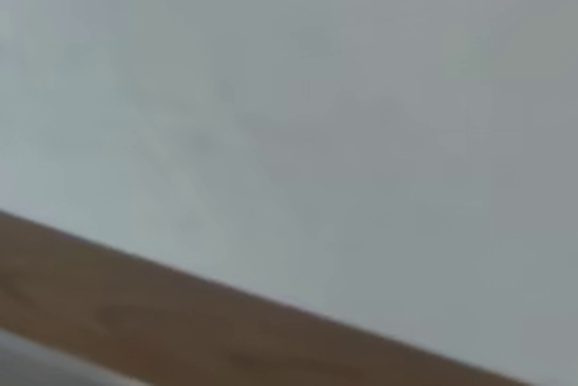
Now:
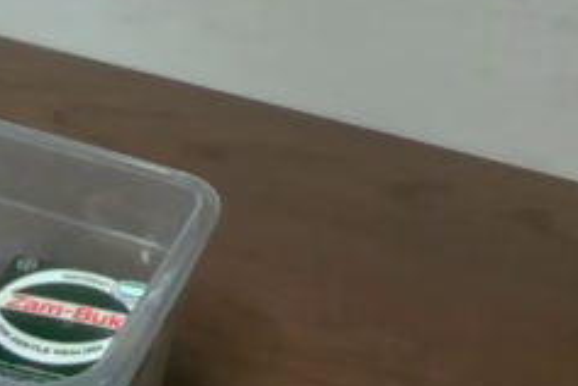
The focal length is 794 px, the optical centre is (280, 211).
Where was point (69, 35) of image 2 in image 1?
[118, 235]
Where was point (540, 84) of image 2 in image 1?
[553, 311]
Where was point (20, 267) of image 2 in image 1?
out of view
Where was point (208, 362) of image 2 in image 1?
out of view
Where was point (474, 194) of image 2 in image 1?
out of view
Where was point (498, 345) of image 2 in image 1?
out of view
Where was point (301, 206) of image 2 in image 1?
out of view
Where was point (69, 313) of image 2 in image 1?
out of view
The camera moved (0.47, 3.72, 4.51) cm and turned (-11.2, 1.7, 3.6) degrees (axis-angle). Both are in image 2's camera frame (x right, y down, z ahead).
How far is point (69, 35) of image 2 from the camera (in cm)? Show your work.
In image 1: (118, 235)
Lens distortion: small
Without the rotation = (118, 235) rotated by (11.2, -1.7, -3.6) degrees = (88, 89)
Parallax in y = 89 − 35 = 54 px
Pixels from centre = 89 − 211 = -122 px
Depth = (focal length × move down − pixels from centre × move ahead) ÷ parallax = (794 × 3.72 − (-122) × 4.51) ÷ 54 = (2953.68 − (-550.22)) ÷ 54 = 3503.9 ÷ 54 = 64.9 cm
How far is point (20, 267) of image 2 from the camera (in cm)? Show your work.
In image 1: out of view, so can't triangulate
Depth by eye ≈ 32.4 cm
